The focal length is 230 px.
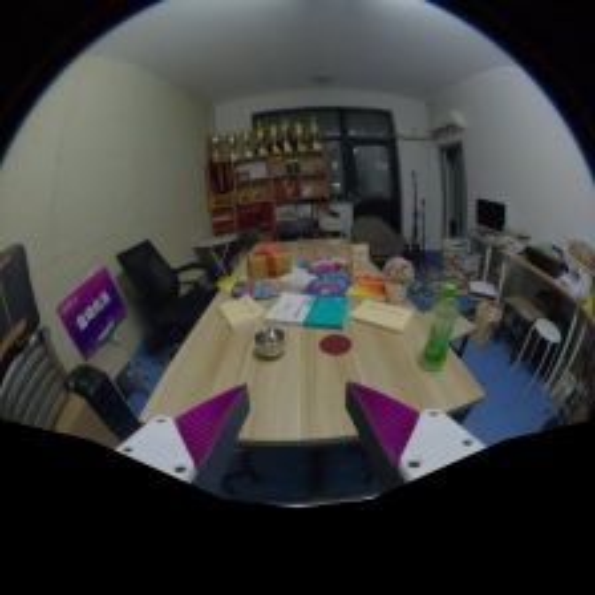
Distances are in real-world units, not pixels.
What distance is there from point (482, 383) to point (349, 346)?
1.349 meters

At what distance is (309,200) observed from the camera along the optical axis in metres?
3.250

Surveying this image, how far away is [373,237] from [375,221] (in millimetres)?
344

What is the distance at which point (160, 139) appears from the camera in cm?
161.0

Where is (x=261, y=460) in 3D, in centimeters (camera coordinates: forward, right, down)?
(91.1, -18.2, 80.4)

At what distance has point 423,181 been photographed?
3119 millimetres

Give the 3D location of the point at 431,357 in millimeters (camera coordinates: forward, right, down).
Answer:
(461, 307, 141)

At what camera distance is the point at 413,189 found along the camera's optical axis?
319.7cm

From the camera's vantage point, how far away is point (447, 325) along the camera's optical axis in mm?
419

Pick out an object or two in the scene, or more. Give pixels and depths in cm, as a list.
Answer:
- green bottle [439, 336]: 43.8 cm

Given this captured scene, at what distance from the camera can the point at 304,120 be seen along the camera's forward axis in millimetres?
2799

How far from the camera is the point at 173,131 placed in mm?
1797

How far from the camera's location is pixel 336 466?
86.2cm

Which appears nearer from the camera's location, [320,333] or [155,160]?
[320,333]

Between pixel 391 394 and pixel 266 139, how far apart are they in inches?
137.61

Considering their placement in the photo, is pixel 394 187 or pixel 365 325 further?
pixel 394 187

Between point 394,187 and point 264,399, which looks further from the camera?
point 394,187

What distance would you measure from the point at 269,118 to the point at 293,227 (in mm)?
2001
